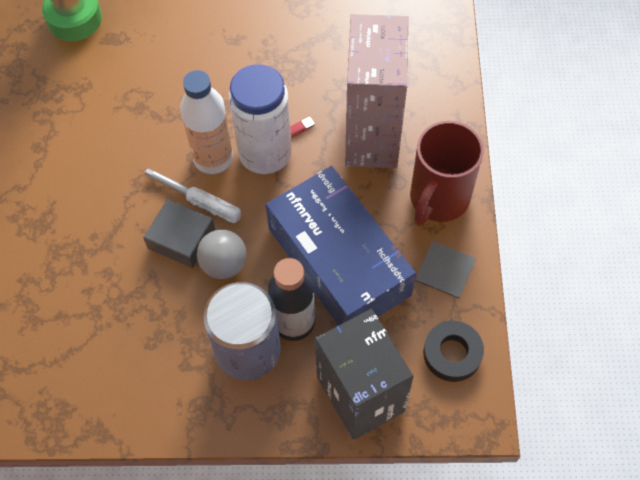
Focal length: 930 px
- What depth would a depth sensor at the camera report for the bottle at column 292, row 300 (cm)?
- 96.1 cm
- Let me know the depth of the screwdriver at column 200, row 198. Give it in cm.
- 111.7 cm
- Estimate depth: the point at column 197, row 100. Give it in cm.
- 103.3 cm
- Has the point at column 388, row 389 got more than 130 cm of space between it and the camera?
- no
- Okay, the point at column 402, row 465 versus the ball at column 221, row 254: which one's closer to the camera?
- the ball at column 221, row 254
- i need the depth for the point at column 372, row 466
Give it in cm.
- 162.1 cm
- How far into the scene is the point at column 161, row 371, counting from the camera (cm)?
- 104.0 cm
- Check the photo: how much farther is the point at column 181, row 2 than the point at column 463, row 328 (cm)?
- 23.7 cm
